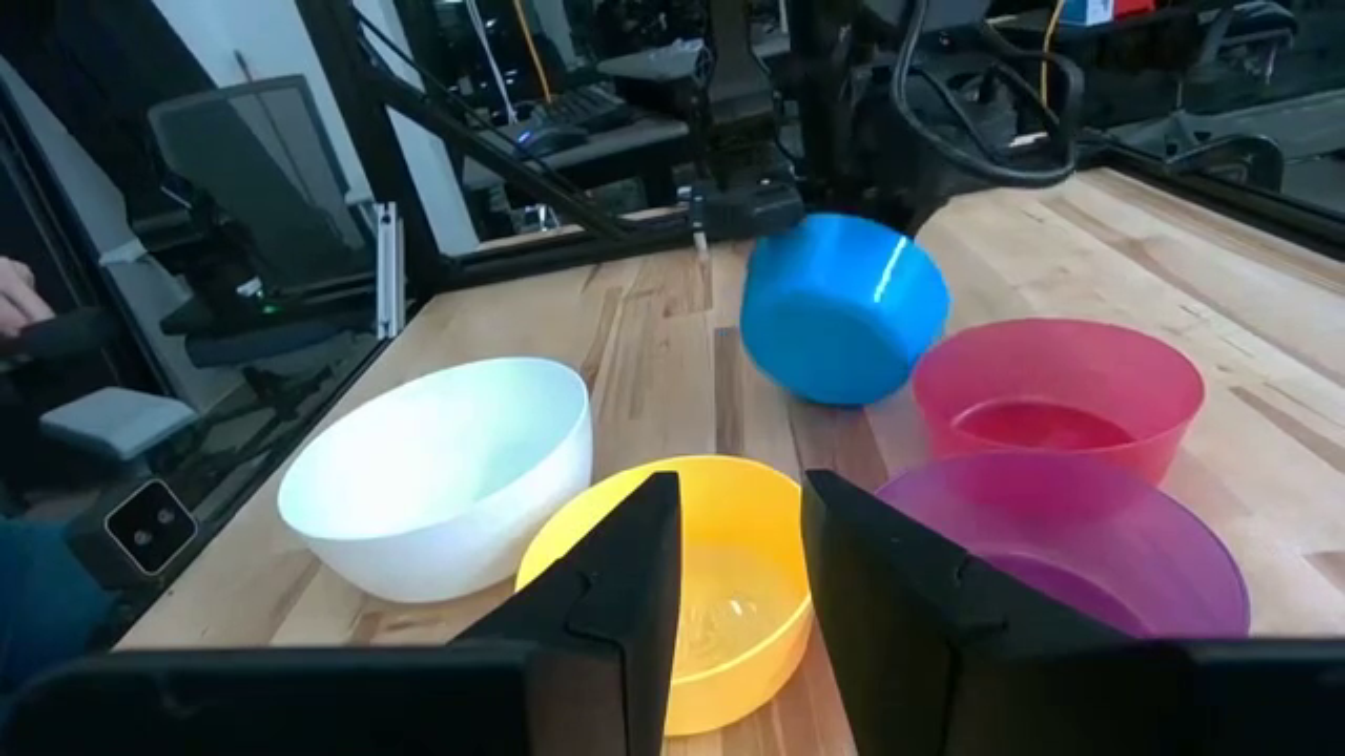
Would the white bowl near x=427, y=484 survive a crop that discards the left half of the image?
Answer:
No.
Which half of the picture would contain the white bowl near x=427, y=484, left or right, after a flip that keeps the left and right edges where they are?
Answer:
Left.
